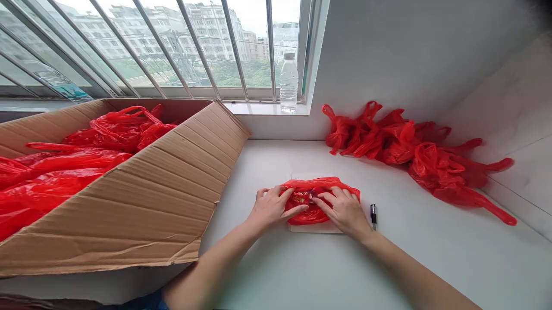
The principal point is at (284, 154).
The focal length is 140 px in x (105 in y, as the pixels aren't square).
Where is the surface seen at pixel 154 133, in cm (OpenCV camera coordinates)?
(-39.4, -8.5, 41.1)

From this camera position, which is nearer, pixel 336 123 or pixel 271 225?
pixel 271 225

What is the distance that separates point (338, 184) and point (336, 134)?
0.285 m

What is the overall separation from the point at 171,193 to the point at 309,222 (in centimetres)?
29.2

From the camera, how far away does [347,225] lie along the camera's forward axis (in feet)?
0.865

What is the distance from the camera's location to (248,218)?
285 mm

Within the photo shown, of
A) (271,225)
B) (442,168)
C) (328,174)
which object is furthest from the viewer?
(328,174)

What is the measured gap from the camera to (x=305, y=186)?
364 mm

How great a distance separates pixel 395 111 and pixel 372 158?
0.780 ft

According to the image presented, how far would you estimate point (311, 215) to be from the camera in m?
0.322

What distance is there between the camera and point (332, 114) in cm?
49.4

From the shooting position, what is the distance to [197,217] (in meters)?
0.266

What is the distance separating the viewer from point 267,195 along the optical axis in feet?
1.111

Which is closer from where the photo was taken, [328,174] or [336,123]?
[336,123]

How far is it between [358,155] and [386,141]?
0.135m

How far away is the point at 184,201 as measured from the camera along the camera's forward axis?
0.842ft

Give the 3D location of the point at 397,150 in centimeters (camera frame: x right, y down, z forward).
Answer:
(39.8, -1.8, 48.1)

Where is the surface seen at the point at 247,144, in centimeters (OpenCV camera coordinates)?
(-15.5, -5.5, 56.6)

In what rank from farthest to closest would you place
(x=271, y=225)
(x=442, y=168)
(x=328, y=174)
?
1. (x=328, y=174)
2. (x=442, y=168)
3. (x=271, y=225)

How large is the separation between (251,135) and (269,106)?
0.781 ft

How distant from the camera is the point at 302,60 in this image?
0.554 m

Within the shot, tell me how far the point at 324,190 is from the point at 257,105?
0.578 m
